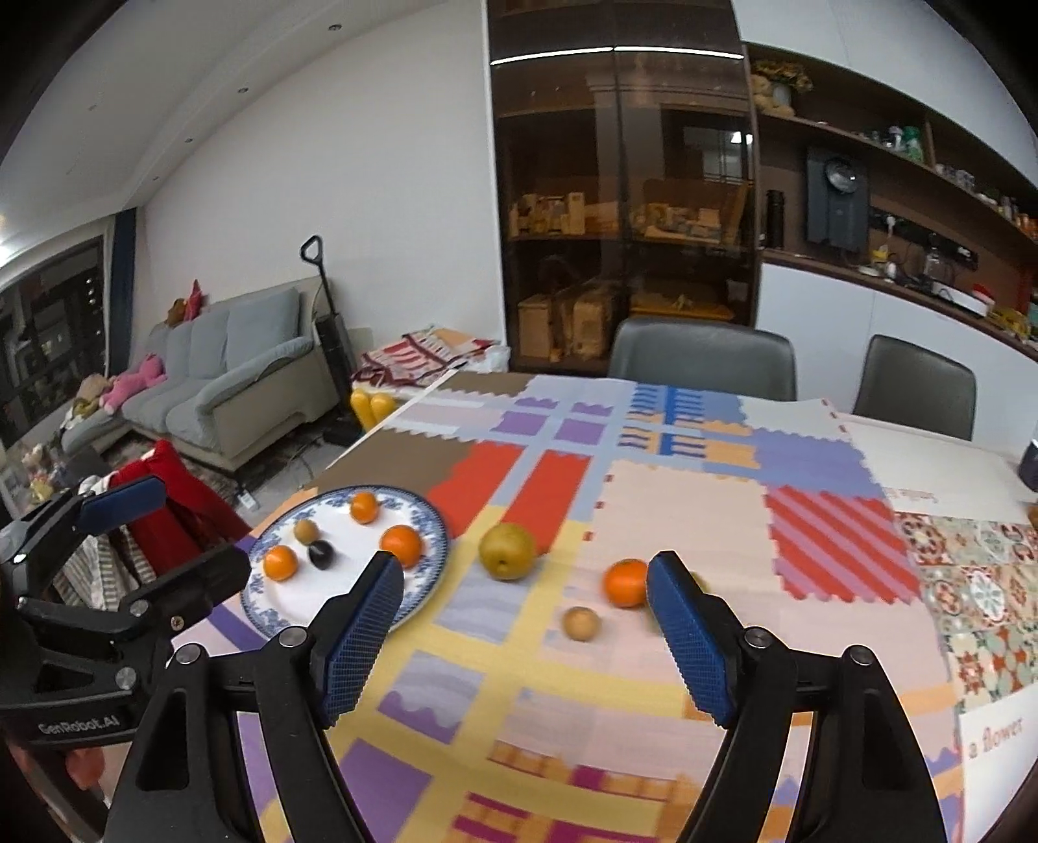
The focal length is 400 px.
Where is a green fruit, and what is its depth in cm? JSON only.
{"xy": [506, 548], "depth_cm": 31.2}
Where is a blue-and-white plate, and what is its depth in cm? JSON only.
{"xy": [272, 604], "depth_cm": 29.0}
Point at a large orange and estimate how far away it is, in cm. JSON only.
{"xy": [625, 578], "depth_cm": 28.8}
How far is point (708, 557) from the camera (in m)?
0.337
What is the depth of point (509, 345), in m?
1.440
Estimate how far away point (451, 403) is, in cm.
66.0
